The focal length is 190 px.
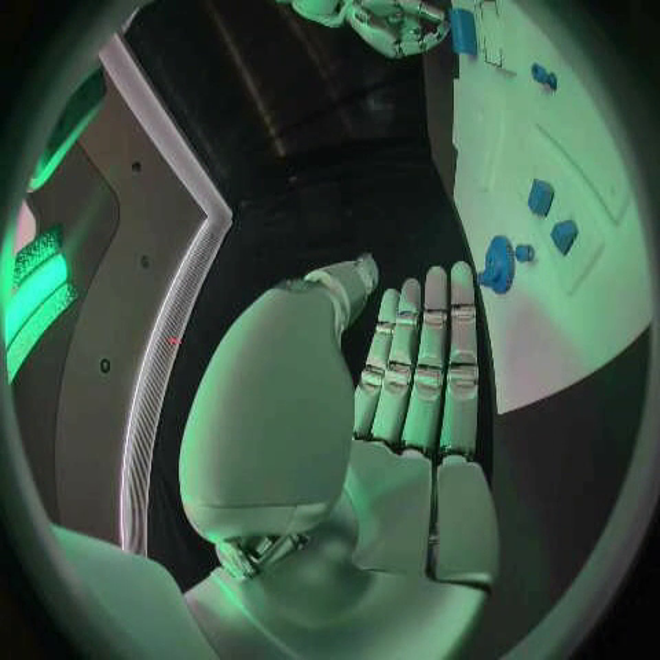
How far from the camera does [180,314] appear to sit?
126.9 centimetres

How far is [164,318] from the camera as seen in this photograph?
1154 millimetres

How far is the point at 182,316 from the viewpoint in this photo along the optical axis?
127.8cm

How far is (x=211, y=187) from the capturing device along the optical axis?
1395mm

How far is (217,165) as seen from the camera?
1382 millimetres

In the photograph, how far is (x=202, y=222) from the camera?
4.508 ft

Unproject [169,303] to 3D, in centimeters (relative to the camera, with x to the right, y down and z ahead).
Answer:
(-134.4, -17.8, 118.8)

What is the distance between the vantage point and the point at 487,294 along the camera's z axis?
0.23 m

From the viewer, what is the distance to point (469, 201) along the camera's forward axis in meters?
0.24

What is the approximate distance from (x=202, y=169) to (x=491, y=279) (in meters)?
2.18

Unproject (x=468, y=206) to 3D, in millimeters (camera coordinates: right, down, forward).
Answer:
(247, -179, 254)

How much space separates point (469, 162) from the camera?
20.7 cm

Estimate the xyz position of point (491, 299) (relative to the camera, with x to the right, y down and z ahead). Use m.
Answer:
(0.240, -0.037, 0.216)
